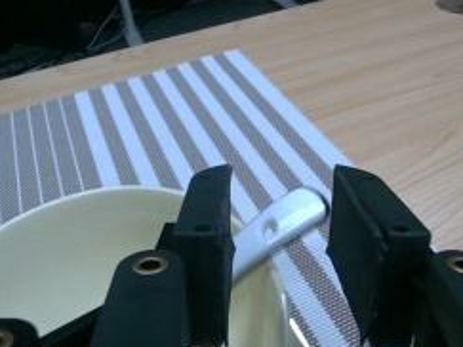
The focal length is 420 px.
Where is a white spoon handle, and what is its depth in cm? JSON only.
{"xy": [284, 224], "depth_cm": 13.3}
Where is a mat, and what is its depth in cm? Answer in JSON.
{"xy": [35, 147], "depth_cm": 29.8}
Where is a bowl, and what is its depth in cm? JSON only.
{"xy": [18, 283], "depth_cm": 16.0}
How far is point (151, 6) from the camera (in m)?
2.047
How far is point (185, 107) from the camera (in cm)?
32.3
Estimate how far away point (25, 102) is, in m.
0.342
